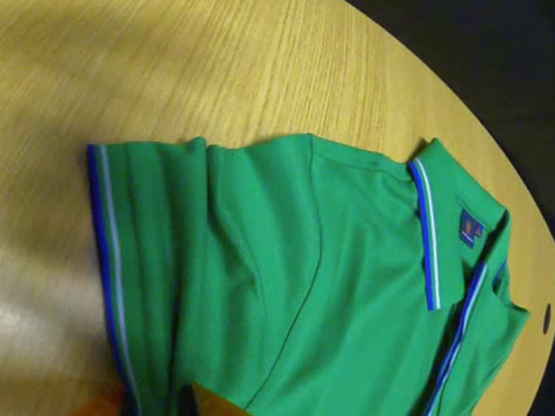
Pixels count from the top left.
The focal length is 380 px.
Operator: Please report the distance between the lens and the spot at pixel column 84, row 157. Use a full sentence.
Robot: The spot at pixel column 84, row 157 sits 12.6 cm from the camera.
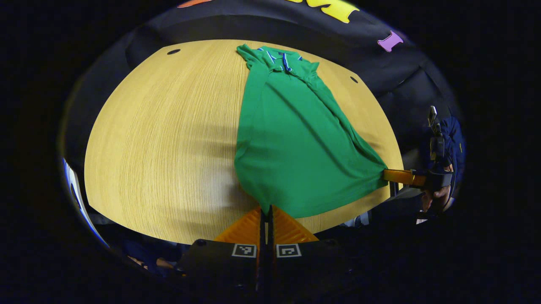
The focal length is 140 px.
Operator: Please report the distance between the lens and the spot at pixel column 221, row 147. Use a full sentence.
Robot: The spot at pixel column 221, row 147 sits 22.3 cm from the camera.
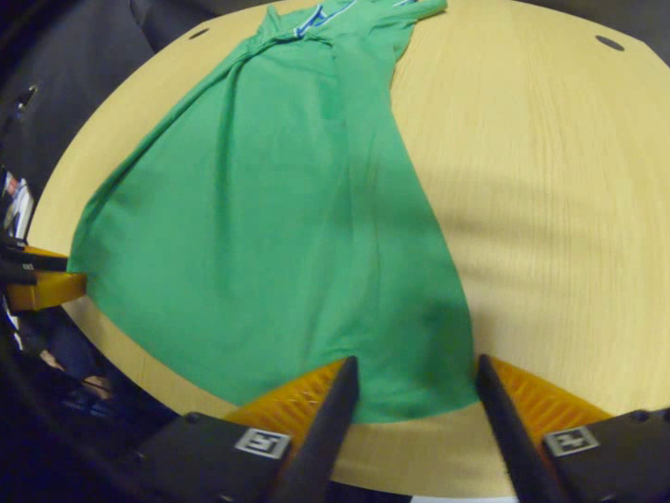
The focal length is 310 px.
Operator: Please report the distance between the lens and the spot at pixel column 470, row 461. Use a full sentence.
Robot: The spot at pixel column 470, row 461 sits 10.4 cm from the camera.
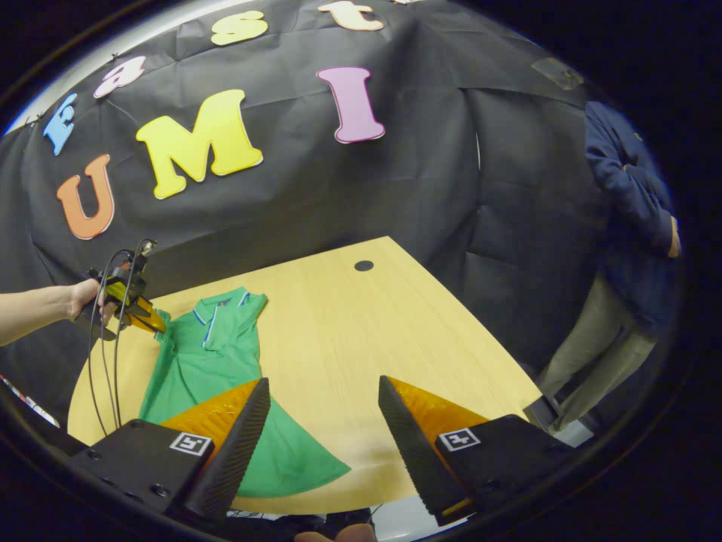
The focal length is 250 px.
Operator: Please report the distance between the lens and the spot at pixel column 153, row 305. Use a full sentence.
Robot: The spot at pixel column 153, row 305 sits 60.0 cm from the camera.
